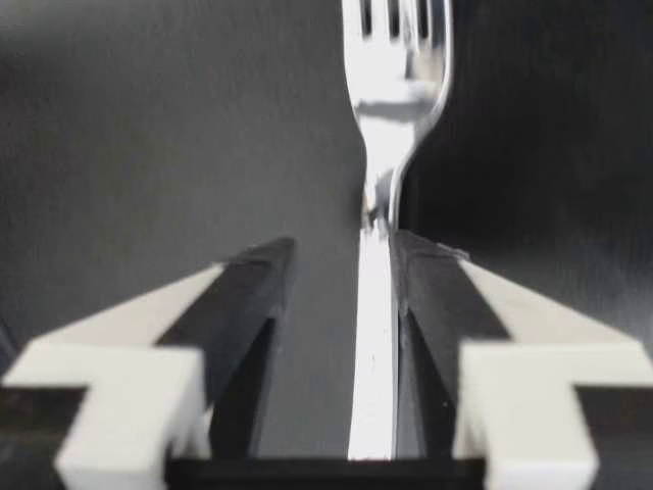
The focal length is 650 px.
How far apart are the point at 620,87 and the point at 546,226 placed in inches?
1.30

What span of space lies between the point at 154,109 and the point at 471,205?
91 mm

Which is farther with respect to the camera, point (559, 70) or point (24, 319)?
point (24, 319)

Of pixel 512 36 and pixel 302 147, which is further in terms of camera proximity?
pixel 302 147

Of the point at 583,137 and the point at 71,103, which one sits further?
the point at 71,103

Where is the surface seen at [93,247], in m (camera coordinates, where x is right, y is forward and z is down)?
(-0.074, 0.210, -0.002)

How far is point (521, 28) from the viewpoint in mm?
134

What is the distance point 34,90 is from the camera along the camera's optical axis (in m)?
0.197

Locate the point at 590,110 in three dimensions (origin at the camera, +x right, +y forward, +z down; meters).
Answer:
(0.055, 0.134, -0.030)

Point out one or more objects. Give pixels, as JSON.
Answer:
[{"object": "handle", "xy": [374, 338]}]

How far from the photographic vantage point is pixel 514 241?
151 millimetres

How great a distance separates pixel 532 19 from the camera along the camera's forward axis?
0.132 metres

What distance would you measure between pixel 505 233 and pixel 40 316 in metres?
0.170

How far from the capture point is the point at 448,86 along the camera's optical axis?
0.141 meters

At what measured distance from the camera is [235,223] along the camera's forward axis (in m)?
0.182

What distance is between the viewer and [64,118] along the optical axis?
0.196m

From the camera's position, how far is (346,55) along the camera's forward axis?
14.8 cm

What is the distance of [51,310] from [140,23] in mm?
112
